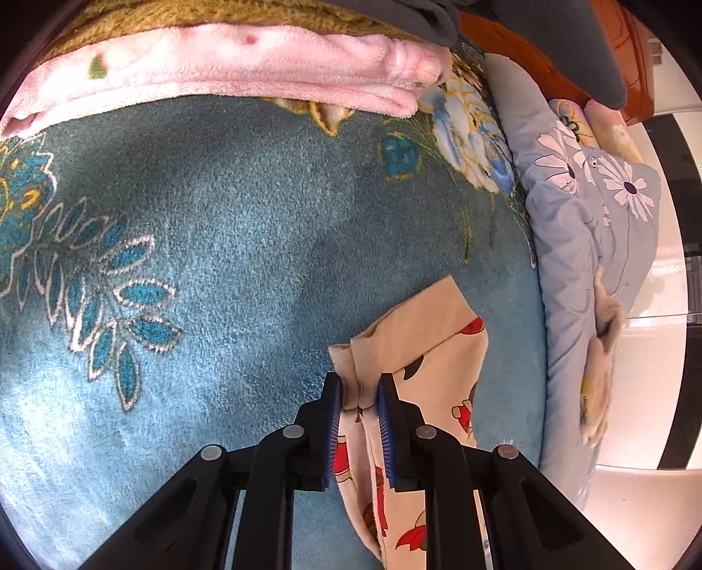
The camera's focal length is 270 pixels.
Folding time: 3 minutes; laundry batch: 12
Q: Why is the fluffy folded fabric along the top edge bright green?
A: It is actually mostly pink, not bright green.
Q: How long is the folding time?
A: 3 minutes
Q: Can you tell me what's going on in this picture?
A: A black two-jawed gripper is holding a beige garment with a red pattern over a teal flowered blanket, with other folded fabrics around it.
Q: How far away from the viewer does the spot at pixel 149,268 sit?
A: approx. 8.6 centimetres
Q: Estimate the distance between the camera and the teal flowered blanket at pixel 220,245.
A: approx. 10.4 centimetres
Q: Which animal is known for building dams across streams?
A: Beavers are known for building dams across streams.
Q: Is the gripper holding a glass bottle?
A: No, it's holding patterned fabric.
